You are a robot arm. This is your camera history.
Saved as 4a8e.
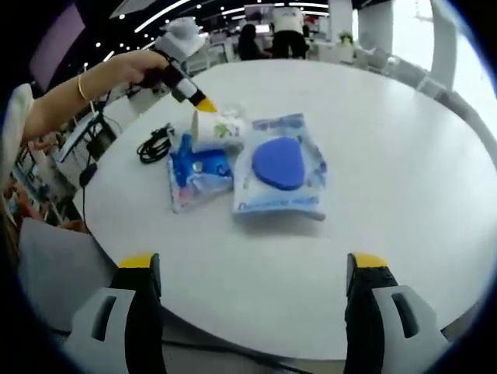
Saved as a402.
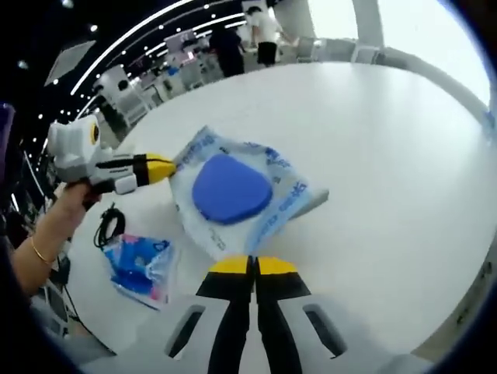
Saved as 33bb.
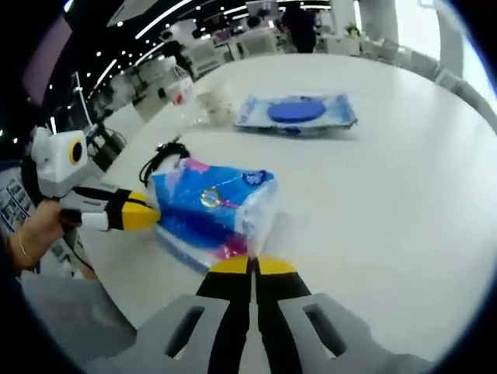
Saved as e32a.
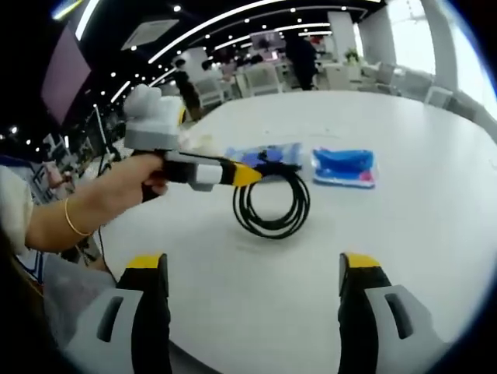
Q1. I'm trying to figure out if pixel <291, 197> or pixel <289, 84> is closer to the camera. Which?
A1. pixel <291, 197>

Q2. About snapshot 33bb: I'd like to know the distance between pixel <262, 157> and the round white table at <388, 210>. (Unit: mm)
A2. about 182 mm

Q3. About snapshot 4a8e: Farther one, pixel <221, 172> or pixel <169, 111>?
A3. pixel <169, 111>

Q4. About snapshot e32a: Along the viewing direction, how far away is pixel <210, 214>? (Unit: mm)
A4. about 322 mm

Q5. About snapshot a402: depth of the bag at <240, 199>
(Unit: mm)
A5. about 159 mm

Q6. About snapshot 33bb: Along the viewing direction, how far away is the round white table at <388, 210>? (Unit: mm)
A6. about 136 mm

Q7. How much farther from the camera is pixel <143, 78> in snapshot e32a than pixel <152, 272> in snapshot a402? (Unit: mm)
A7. 3598 mm

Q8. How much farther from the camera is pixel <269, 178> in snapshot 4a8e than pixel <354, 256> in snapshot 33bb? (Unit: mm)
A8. 88 mm

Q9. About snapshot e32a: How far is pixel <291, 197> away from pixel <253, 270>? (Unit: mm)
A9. about 149 mm

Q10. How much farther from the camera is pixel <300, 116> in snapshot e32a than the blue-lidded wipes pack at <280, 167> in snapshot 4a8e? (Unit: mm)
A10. 346 mm

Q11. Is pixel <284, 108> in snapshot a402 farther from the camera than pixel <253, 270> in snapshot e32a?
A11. yes

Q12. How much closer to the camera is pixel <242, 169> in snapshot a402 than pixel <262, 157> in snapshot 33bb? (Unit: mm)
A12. 48 mm

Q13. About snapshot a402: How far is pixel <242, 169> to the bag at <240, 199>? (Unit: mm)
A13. about 40 mm

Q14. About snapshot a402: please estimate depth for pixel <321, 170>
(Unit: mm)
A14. about 233 mm

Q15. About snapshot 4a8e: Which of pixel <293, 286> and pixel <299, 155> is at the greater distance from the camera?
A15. pixel <299, 155>

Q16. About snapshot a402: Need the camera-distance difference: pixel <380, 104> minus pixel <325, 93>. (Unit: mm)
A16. about -89 mm

